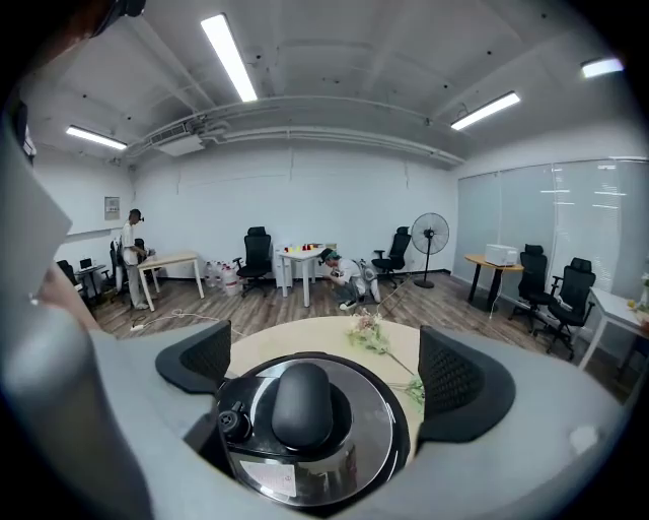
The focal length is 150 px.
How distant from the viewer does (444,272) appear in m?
3.447

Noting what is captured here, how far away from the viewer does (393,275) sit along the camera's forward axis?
331.2 centimetres

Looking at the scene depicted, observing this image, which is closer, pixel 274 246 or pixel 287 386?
pixel 287 386

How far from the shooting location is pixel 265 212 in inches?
112.39

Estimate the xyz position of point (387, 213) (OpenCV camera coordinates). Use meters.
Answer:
(1.374, -0.850, 3.081)

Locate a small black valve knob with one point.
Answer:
(234, 421)

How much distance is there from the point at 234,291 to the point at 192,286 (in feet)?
4.086

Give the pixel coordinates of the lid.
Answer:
[377,433]

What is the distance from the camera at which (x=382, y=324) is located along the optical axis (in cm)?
65.6

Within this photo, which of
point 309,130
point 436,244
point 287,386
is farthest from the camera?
point 436,244

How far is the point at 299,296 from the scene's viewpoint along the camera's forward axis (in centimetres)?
255.7

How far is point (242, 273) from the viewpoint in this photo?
2354 millimetres

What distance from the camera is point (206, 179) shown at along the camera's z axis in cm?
259.1

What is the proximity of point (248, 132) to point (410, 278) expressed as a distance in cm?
430.0

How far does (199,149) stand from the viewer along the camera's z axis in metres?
2.298

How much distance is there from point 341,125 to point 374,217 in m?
2.065

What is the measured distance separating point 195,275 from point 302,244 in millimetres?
2664

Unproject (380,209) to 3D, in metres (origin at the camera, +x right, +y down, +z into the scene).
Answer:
(1.205, -0.924, 3.053)

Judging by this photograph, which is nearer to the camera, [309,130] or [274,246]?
[309,130]
